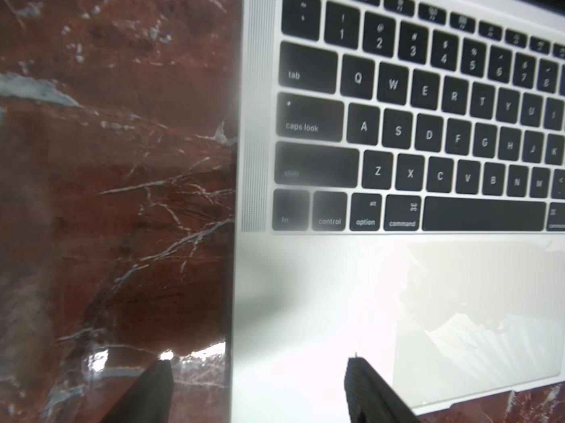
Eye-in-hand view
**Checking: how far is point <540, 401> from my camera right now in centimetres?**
20.8 cm

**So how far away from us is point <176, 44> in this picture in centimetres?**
10.2 cm

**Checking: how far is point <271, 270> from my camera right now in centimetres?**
11.5 cm

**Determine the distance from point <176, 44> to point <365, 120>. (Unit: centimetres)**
8.5 cm

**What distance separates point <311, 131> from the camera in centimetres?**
11.7 cm

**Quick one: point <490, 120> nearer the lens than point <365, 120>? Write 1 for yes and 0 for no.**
0

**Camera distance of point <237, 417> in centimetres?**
11.4 cm

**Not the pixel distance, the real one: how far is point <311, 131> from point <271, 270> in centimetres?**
5.8 cm

